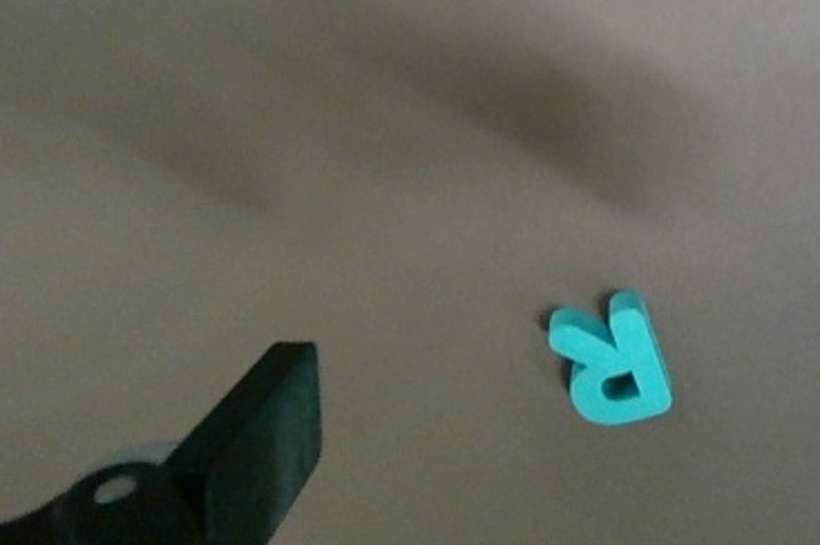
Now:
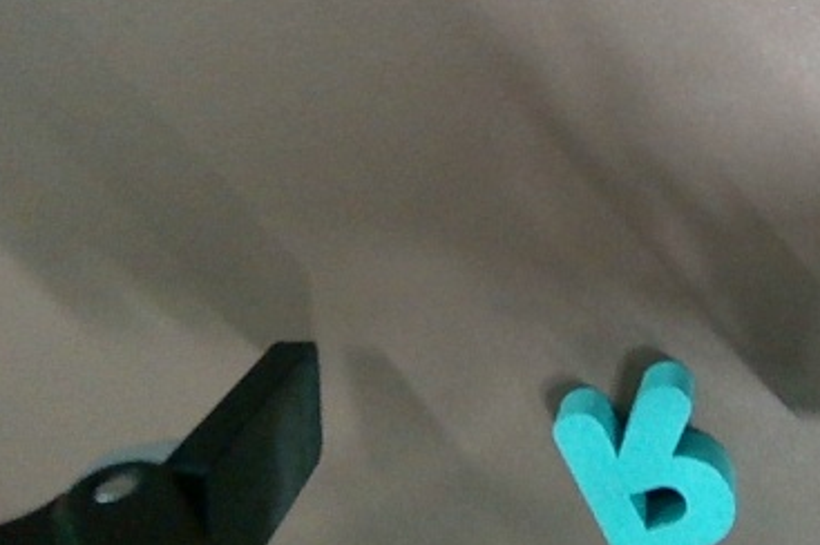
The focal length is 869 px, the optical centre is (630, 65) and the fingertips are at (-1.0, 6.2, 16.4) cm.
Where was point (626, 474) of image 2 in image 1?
[593, 365]
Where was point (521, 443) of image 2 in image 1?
[509, 349]
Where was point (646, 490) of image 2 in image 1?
[610, 376]
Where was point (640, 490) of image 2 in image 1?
[604, 375]
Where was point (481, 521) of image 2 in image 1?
[477, 403]
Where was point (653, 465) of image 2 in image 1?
[615, 359]
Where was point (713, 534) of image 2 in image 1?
[660, 405]
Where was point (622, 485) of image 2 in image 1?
[590, 372]
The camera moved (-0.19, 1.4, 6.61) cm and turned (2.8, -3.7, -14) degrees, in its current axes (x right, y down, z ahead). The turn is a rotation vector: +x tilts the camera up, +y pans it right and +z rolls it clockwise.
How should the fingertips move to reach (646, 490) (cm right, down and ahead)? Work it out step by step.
Same point in image 1: (610, 376)
Lens distortion: small
With the camera's turn undone = (610, 376) rotated by (-2.8, 3.7, 14) degrees = (585, 416)
Disparity in y = 416 − 490 = -74 px
Pixels from centre = 416 − 65 = 351 px
Depth = (focal length × move down − pixels from centre × move ahead) / disparity = (869 × 1.4 − 351 × 6.61) / (-74) = (1216.6 − 2320.11) / (-74) = -1103.51 / (-74) = 14.9 cm
Right of the camera = (x − centre x) × depth / focal length = (646 − 630) × 14.9 / 869 = 0.3 cm
Down from the camera = (y − centre y) × depth / focal length = (490 − 65) × 14.9 / 869 = 7.3 cm
Offset = (right, down, depth) − fingertips = (0.3, 7.3, 14.9) − (-1.0, 6.2, 16.4) = (1.3, 1.1, -1.5) cm
Between the fingers? maybe
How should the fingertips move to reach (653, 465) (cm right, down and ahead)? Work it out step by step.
Same point in image 1: (615, 359)
Lens distortion: small
With the camera's turn undone = (615, 359) rotated by (-2.8, 3.7, 14) degrees = (594, 400)
Disparity in y = 400 − 465 = -65 px
Pixels from centre = 400 − 65 = 335 px
Depth = (focal length × move down − pixels from centre × move ahead) / disparity = (869 × 1.4 − 335 × 6.61) / (-65) = (1216.6 − 2214.35) / (-65) = -997.75 / (-65) = 15.3 cm
Right of the camera = (x − centre x) × depth / focal length = (653 − 630) × 15.3 / 869 = 0.4 cm
Down from the camera = (y − centre y) × depth / focal length = (465 − 65) × 15.3 / 869 = 7.0 cm
Offset = (right, down, depth) − fingertips = (0.4, 7.0, 15.3) − (-1.0, 6.2, 16.4) = (1.4, 0.8, -1.1) cm
Between the fingers? yes
